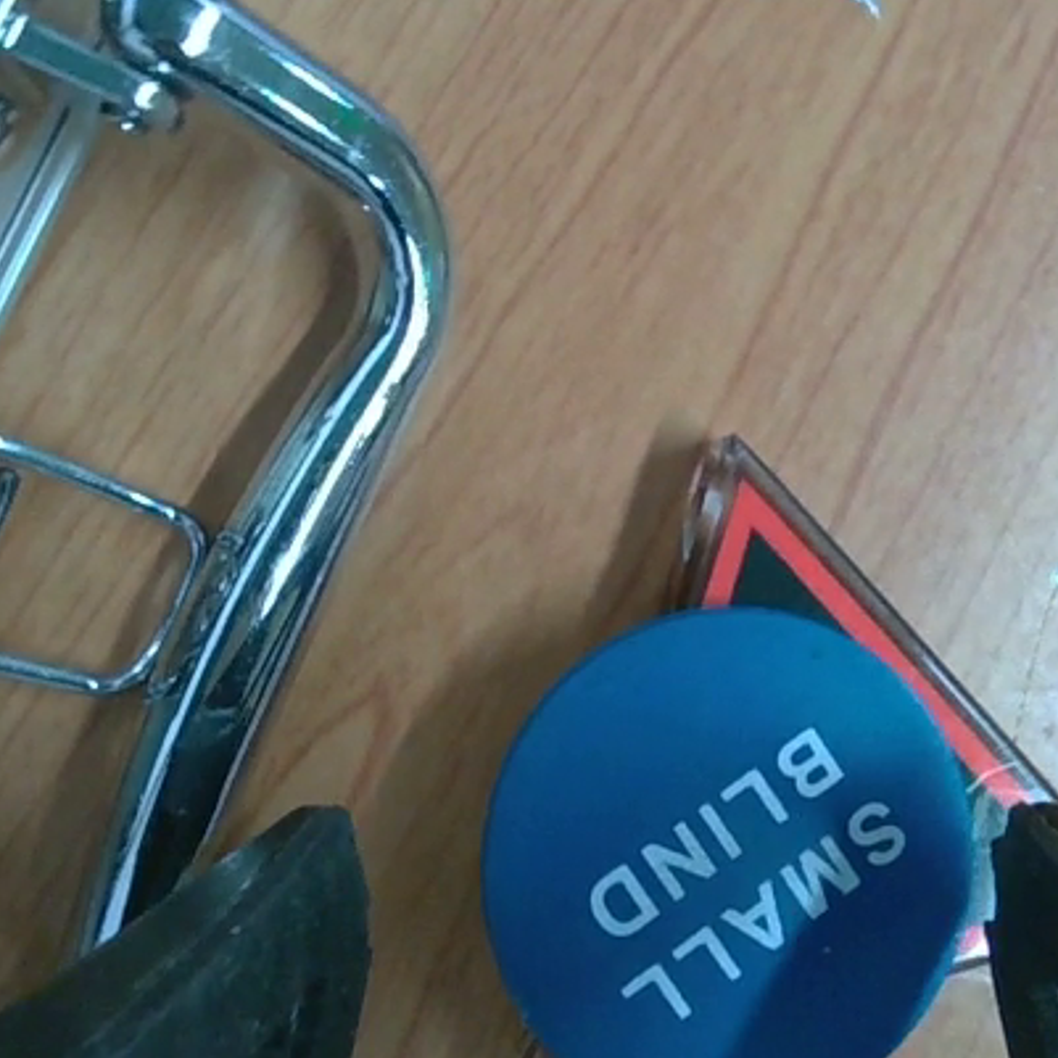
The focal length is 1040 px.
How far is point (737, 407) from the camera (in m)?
0.12
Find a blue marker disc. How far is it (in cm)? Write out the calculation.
Position in the image: (726, 848)
Opposite edges: (484, 866), (969, 866)
Span in pixels = 969 - 484 = 485 px
True span ≈ 4.5 cm
Distance = focal length × true span / span in pixels = 1040 × 4.5 / 485 = 9.6 cm
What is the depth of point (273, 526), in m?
0.10
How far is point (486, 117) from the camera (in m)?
0.11
